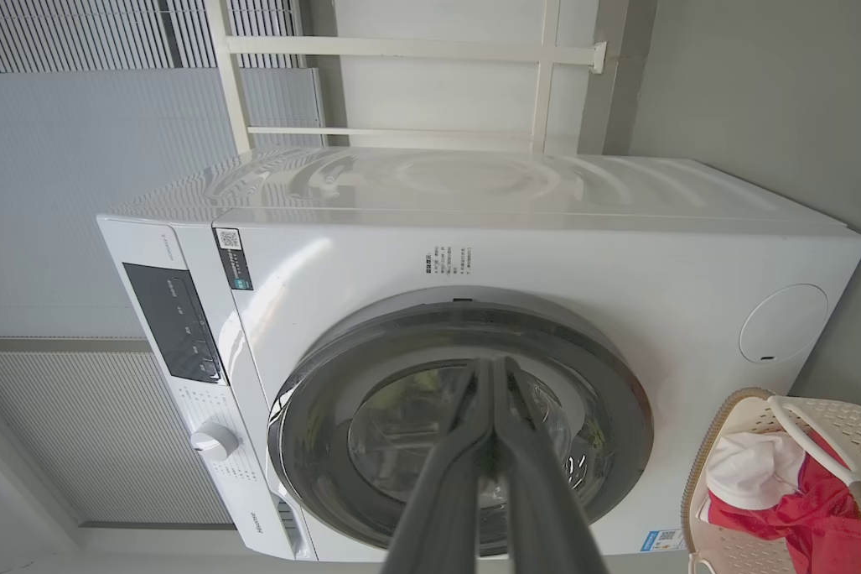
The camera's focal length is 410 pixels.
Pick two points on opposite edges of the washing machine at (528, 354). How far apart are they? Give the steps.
Actual size ~ 74.8 cm
Edges: (156, 354), (808, 354)
Apparent size = 808 - 156 = 652 px
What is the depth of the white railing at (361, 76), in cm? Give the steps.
Actual size ~ 72.4 cm
Edges: (220, 76), (552, 76)
Apparent size = 552 - 220 = 332 px
Depth = focal length * actual size / apparent size = 410 * 72.4 / 332 = 89.4 cm
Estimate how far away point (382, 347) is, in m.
0.390
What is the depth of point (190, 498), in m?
1.557
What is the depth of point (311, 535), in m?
0.609
